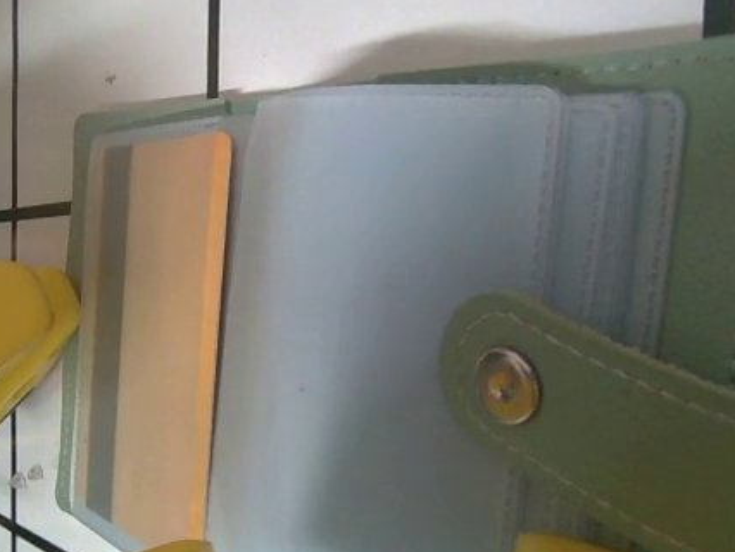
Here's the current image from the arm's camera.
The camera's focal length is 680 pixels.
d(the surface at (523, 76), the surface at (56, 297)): 0.12 meters
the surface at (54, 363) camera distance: 0.19 meters
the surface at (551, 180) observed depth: 0.08 meters
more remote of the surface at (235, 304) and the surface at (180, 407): the surface at (180, 407)
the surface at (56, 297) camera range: 0.16 meters
